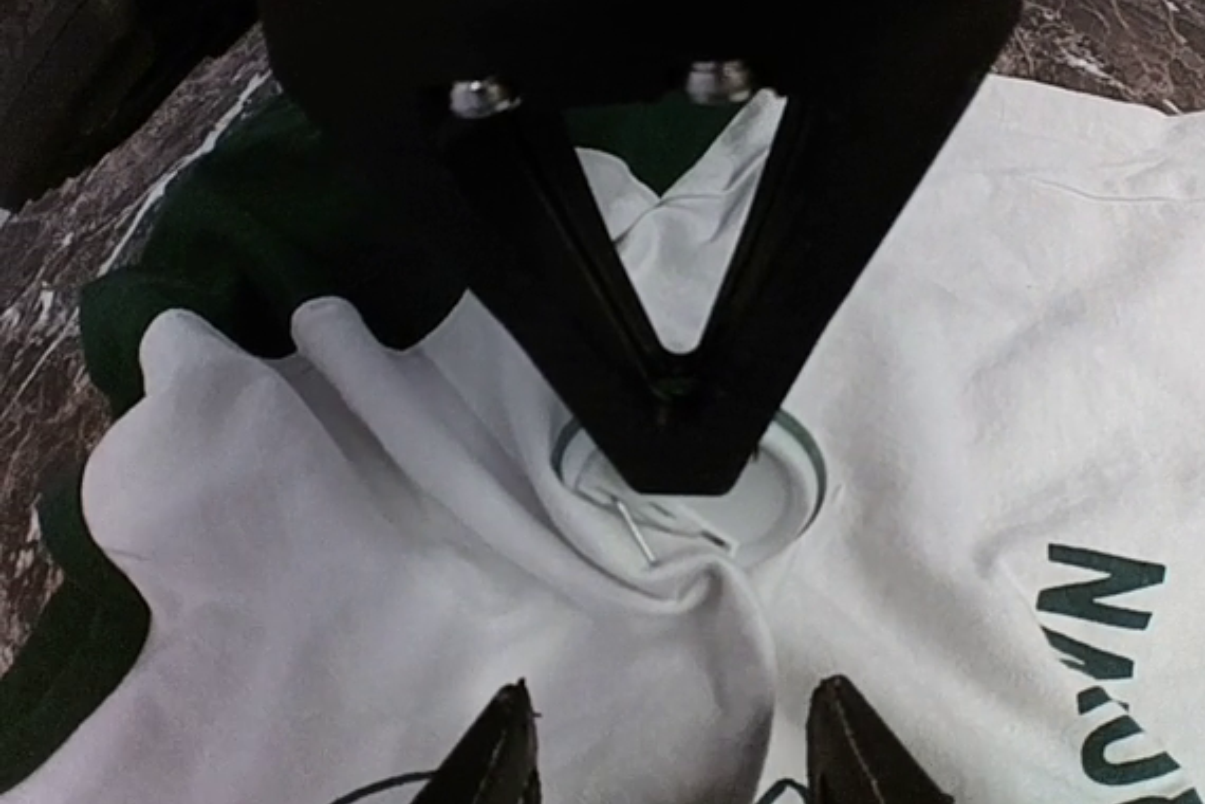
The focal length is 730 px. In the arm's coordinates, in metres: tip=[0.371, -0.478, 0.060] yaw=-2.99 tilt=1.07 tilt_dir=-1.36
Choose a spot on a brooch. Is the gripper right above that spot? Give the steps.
Brooch: pixel (781, 491)
Going straight down, the gripper lands at: (694, 734)
Error right in the picture ≈ 0.017 m
Error up in the picture ≈ 0.033 m
Picture right, in the arm's axes = (cos(yaw), sin(yaw)) = (cos(-2.99), sin(-2.99)) = (-0.989, -0.151)
Picture up, in the arm's axes = (-sin(yaw), cos(yaw)) = (0.151, -0.989)
Move = error right × picture right + error up × picture up = 0.017 × (-0.989, -0.151) + 0.033 × (0.151, -0.989) = (-0.012, -0.035) m
Target = tip + move = (0.371, -0.478) + (-0.012, -0.035) = (0.359, -0.513) m
Length of the move = √((-0.012)² + (-0.035)²) = 0.037 m
Lined up (within 0.02 m)? 0.037 ≥ 0.02, so no
